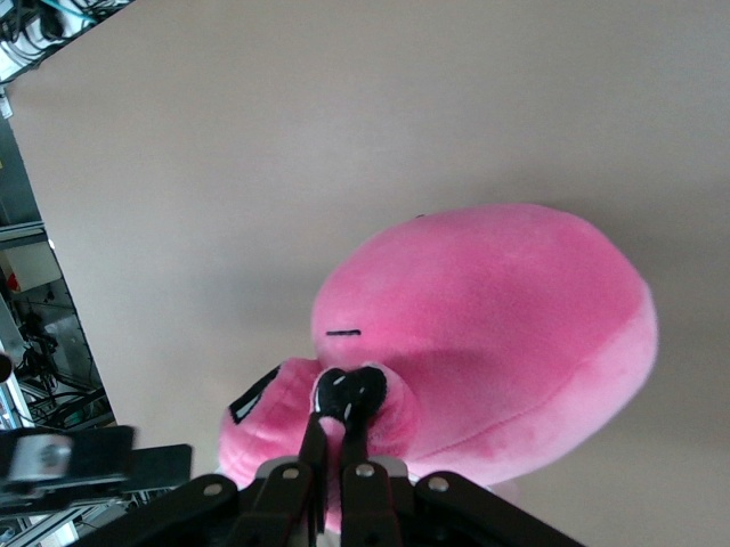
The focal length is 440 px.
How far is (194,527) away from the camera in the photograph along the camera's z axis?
0.327 feet

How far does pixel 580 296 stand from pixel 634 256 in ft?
1.142

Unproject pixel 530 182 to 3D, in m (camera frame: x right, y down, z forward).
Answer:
(0.183, -0.104, 0.493)

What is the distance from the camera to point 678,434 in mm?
485

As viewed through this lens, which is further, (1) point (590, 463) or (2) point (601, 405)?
(1) point (590, 463)

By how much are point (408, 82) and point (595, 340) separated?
0.455m

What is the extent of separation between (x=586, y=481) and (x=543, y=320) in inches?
20.39

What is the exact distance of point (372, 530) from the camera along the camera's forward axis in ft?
0.286

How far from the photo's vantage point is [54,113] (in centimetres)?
105.2

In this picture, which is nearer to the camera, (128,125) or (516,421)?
(516,421)

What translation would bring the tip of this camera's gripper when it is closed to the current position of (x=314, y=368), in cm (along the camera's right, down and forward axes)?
(-1.0, -2.3, 0.8)

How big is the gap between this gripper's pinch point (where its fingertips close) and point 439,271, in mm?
75

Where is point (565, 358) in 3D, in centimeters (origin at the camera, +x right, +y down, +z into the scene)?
(7.2, 3.0, 16.1)

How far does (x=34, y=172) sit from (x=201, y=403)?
0.803 m

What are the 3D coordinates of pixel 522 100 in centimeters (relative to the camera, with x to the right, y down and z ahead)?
(16.7, -18.8, 47.3)

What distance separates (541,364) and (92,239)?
1250 mm

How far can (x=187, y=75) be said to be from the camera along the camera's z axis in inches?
29.65

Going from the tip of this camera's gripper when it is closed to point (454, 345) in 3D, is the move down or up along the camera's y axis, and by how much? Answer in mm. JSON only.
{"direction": "up", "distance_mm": 34}

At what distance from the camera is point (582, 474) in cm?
56.4

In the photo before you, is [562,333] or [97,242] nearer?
[562,333]

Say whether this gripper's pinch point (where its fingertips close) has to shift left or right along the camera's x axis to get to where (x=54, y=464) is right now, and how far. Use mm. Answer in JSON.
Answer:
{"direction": "left", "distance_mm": 193}

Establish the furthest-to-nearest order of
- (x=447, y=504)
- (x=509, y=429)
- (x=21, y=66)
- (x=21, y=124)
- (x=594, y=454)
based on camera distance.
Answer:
(x=21, y=124) → (x=21, y=66) → (x=594, y=454) → (x=509, y=429) → (x=447, y=504)

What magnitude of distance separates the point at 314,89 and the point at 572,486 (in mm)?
641

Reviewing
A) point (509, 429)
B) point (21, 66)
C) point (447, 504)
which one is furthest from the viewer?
point (21, 66)

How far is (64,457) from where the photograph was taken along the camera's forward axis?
0.286 m

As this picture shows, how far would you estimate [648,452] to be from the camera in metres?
0.509

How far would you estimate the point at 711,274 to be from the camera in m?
0.425
